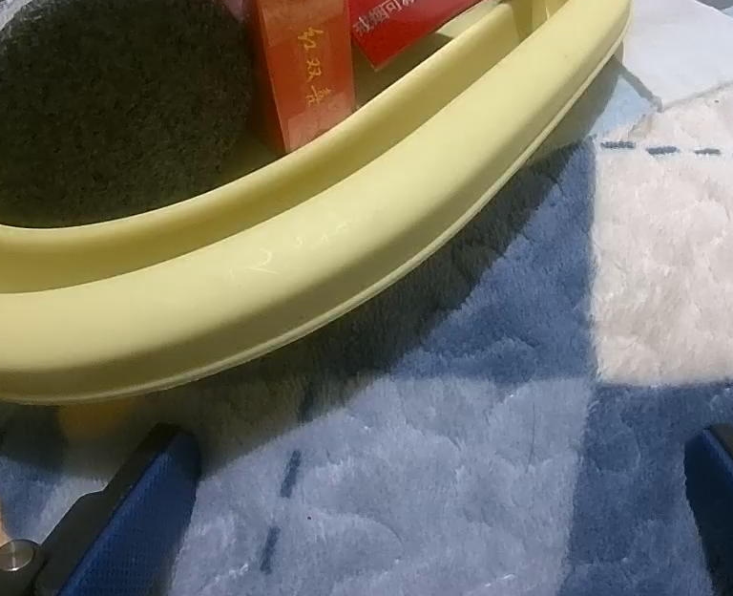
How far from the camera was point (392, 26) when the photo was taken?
0.177 metres

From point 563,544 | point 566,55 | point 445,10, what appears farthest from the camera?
point 445,10

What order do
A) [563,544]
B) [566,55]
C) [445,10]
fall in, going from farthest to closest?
[445,10]
[566,55]
[563,544]

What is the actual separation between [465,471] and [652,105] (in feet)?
0.421

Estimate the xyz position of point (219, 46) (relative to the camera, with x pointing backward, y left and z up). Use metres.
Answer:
(-0.139, 0.038, 0.061)

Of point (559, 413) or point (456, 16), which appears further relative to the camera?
point (456, 16)

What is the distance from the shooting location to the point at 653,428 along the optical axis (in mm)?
114

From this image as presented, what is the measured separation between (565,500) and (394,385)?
0.139 ft

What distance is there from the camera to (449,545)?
110 millimetres

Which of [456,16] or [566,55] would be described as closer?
[566,55]

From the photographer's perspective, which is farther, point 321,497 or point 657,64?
point 657,64

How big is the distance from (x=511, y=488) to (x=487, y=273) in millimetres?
51

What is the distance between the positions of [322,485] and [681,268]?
0.321ft

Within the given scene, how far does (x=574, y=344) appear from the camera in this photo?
0.127m

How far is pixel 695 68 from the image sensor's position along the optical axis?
0.176 metres

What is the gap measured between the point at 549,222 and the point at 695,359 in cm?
5.0

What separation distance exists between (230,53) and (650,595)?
0.506ft

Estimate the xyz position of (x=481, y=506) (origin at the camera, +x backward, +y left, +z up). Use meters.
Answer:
(-0.113, -0.022, -0.041)

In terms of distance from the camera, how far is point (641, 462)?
4.40 inches

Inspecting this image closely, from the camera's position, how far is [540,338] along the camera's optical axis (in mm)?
129

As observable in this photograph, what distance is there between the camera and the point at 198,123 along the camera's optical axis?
14.8 cm

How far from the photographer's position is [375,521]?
114 mm

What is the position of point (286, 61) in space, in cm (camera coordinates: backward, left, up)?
(-14.6, 2.1, 6.0)
